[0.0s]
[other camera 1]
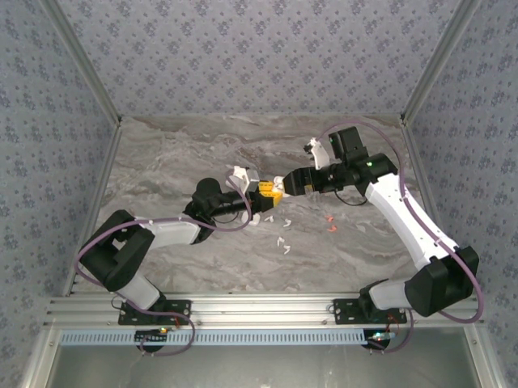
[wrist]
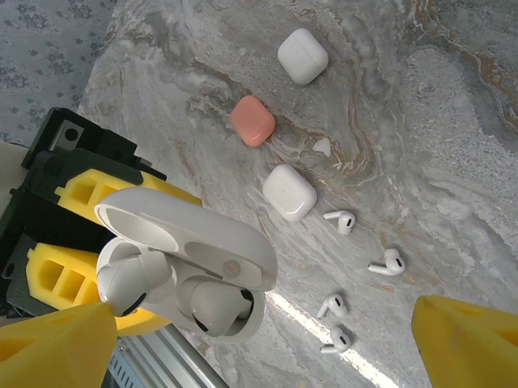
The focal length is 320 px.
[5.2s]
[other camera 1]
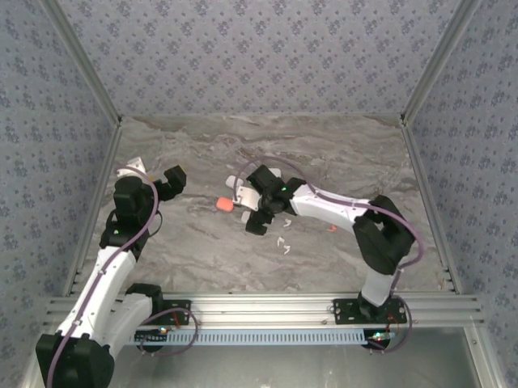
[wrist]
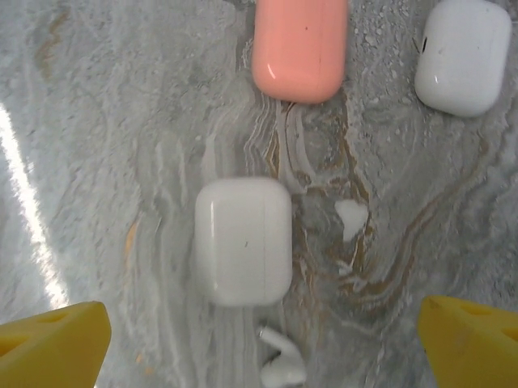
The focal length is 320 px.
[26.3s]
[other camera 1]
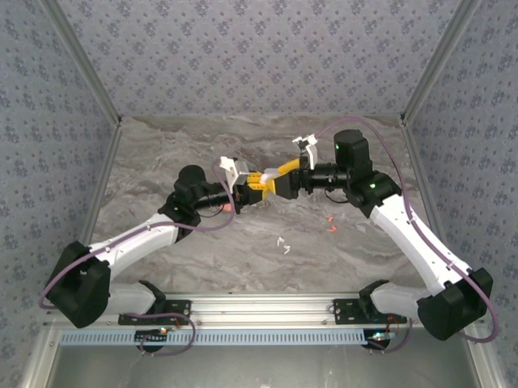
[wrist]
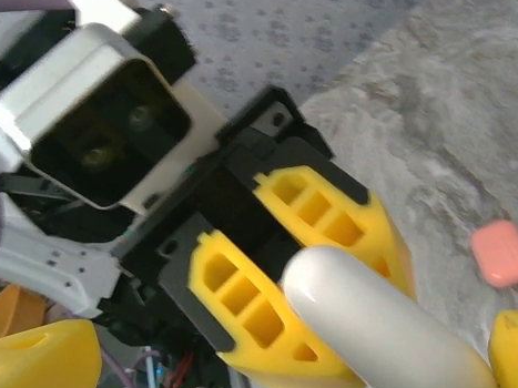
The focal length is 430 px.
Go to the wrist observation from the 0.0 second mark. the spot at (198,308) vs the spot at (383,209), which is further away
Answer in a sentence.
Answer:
The spot at (383,209), it's more distant.
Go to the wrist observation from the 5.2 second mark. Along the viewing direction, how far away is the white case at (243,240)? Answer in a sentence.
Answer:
The camera is 138 millimeters from the white case at (243,240).
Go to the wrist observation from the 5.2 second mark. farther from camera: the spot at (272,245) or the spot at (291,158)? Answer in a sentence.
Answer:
The spot at (291,158) is deeper.
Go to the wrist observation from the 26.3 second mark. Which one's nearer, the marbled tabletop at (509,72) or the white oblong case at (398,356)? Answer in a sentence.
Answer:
The white oblong case is closest.
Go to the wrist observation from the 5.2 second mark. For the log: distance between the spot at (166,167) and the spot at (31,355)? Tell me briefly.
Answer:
Somewhere around 100 millimeters.
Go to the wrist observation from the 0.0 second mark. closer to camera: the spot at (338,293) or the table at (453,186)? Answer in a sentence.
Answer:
Pretty sure it's the table at (453,186).
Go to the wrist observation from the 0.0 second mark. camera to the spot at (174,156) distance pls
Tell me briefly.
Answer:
Looks like 457 millimeters.
